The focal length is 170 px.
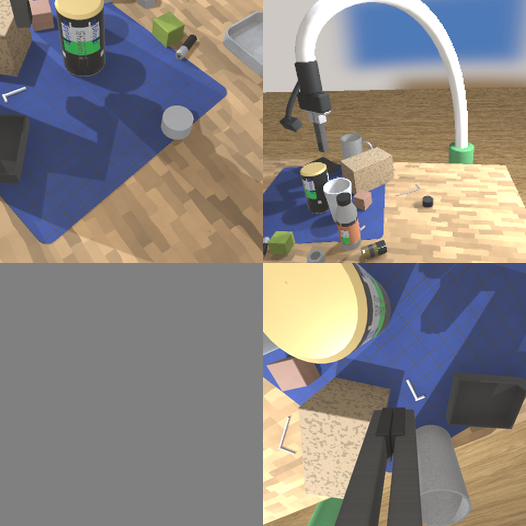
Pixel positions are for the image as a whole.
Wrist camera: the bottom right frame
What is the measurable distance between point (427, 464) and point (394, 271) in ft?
0.731

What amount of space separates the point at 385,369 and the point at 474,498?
1.753 m

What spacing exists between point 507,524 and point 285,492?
2181mm

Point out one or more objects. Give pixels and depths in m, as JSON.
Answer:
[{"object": "mug", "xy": [441, 478], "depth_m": 0.179}, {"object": "hex key", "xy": [414, 391], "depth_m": 0.237}, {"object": "tray", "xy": [485, 400], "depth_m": 0.233}, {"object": "can", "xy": [316, 307], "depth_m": 0.092}, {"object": "box", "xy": [335, 433], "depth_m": 0.178}, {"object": "cube", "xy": [293, 373], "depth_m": 0.209}]

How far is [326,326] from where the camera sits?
0.096 metres

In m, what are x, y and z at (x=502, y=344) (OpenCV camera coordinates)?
(0.139, -0.063, 0.200)

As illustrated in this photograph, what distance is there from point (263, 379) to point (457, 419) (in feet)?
0.954

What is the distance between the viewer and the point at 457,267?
0.565 feet

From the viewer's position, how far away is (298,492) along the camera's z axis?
37.4 centimetres

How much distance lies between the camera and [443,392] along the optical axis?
0.781 feet

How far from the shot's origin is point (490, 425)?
23.0 centimetres

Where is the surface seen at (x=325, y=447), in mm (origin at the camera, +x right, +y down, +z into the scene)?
(-74, 58, 188)

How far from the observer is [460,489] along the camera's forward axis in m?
0.173

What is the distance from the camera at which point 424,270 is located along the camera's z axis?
6.97 inches

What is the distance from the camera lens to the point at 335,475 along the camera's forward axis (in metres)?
0.208
